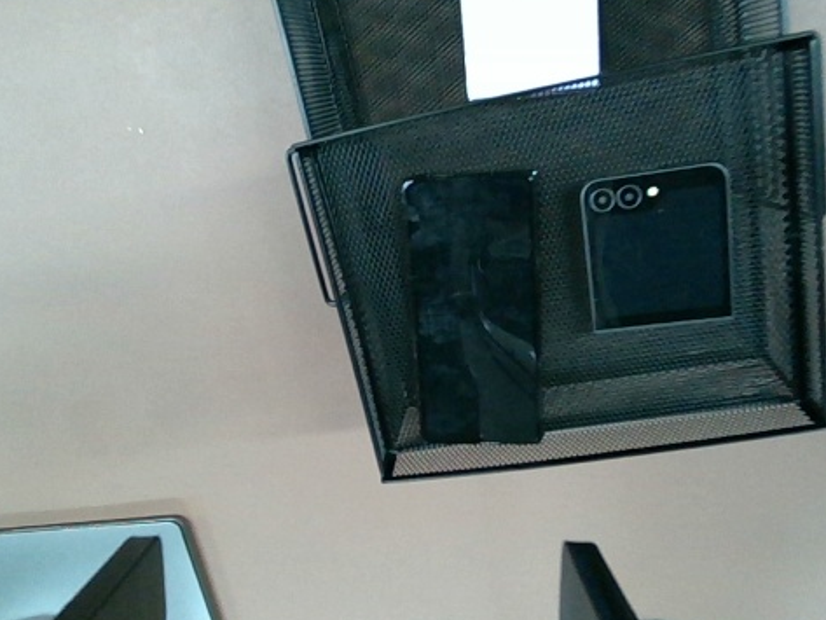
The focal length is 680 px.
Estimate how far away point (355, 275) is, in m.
0.40
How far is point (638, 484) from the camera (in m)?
0.55
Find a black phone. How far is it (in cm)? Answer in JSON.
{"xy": [655, 226], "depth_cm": 34.1}
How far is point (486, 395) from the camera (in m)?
0.39
